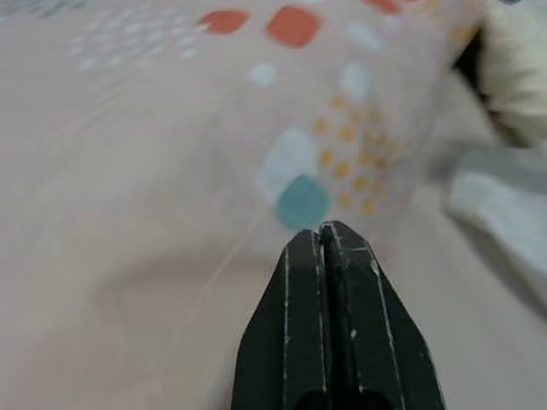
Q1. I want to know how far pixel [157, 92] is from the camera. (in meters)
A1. ~0.202 m.

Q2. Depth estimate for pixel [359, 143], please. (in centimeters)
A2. ~22.8 cm.

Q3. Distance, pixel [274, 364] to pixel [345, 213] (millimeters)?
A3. ~153 mm.

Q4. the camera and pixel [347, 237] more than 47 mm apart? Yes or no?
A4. Yes.

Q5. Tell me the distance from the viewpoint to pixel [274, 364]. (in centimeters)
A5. ~7.0 cm.

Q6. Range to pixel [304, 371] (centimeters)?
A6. ~6.7 cm.

